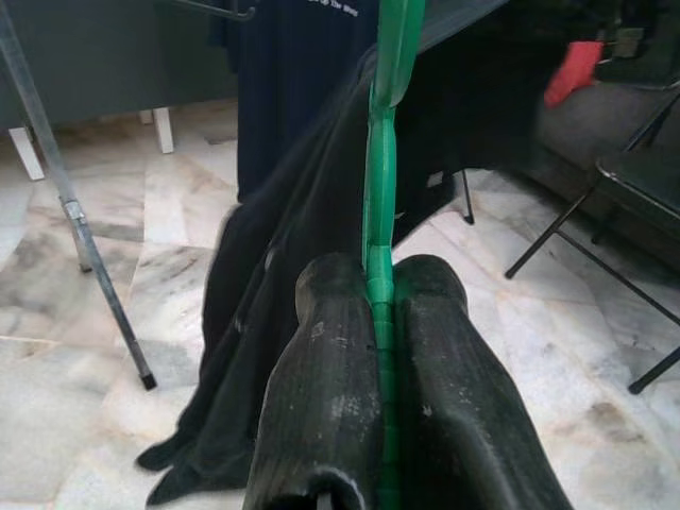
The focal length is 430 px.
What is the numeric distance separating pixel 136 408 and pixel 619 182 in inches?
43.35

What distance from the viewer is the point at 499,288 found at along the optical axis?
47.40 inches

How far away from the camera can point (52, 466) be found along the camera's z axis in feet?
2.410

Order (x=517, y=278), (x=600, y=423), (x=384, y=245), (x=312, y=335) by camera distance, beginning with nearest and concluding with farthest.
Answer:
1. (x=312, y=335)
2. (x=384, y=245)
3. (x=600, y=423)
4. (x=517, y=278)

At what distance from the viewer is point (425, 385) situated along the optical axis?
0.060 m

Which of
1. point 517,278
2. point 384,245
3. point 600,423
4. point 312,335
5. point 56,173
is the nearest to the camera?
point 312,335

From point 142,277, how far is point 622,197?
44.28 inches

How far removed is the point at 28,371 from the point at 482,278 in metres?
1.097

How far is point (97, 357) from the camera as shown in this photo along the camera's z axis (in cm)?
88.4

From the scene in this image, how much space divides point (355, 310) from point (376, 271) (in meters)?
0.019

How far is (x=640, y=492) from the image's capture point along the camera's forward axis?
848mm

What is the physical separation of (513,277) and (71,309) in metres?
1.135

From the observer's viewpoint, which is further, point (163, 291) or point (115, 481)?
point (163, 291)

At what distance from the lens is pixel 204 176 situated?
1.386m

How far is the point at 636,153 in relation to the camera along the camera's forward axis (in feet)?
3.390

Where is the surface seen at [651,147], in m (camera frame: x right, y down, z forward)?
(0.765, -0.273, 1.074)

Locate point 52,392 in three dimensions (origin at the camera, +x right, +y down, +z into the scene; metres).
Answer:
(-0.563, 0.262, 0.822)

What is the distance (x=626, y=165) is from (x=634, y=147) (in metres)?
0.142

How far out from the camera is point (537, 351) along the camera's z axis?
1062 millimetres

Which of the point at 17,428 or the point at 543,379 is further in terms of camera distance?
the point at 543,379

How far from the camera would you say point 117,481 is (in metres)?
0.731

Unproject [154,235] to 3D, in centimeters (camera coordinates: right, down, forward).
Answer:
(-51.9, -5.6, 116.7)
